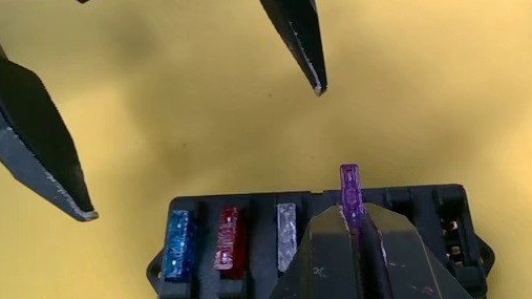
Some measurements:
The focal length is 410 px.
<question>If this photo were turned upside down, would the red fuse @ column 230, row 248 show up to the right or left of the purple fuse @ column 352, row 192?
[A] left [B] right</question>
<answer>B</answer>
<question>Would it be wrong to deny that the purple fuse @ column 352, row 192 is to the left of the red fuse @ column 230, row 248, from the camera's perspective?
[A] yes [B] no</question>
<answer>B</answer>
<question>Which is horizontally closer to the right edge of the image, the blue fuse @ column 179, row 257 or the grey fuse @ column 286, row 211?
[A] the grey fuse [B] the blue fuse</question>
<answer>A</answer>
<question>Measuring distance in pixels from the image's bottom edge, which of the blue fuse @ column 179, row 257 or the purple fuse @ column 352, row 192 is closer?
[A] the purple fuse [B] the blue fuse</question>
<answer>B</answer>
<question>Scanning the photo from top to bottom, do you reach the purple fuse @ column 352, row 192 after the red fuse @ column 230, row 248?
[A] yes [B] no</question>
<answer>B</answer>
